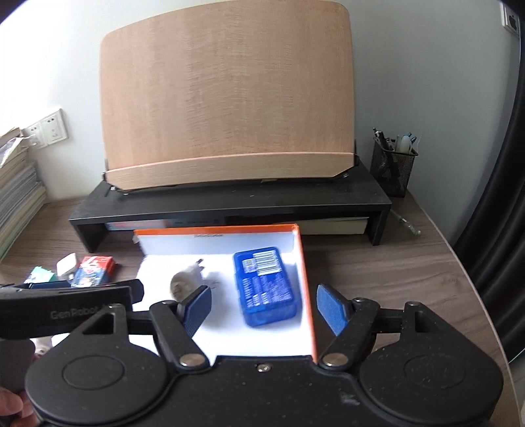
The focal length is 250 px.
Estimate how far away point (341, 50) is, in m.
0.261
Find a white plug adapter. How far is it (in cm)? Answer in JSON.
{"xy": [187, 282], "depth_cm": 24.2}
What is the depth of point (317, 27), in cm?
24.7
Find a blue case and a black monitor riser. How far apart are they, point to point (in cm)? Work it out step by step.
Blue case: pixel (266, 286), depth ≈ 25.7 cm
Black monitor riser: pixel (230, 202), depth ≈ 31.2 cm
Difference in the image plane ≈ 10.6 cm
Depth difference = 31.2 − 25.7 = 5.5 cm
Distance = √(difference in the image plane² + depth difference²) = √(10.6² + 5.5²) = 11.9 cm
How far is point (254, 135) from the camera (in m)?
0.321
